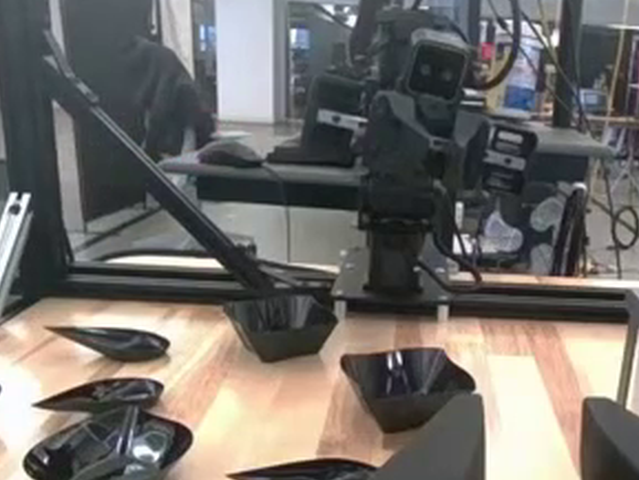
Prompt: Find the distance between pixel (149,178) and the camera. [inches] Format: JSON
Response: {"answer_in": 29.8}

Prompt: Find the real distance, not the image one, between pixel (109,350) and pixel (312,439). [inches] Format: JSON
Response: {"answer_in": 8.6}

Prompt: Let me know the depth of pixel (116,308). [inches] Format: JSON
Response: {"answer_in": 30.3}

Prompt: So how far away from us is pixel (18,403) in this picture? [inches] Format: JSON
Response: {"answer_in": 22.1}

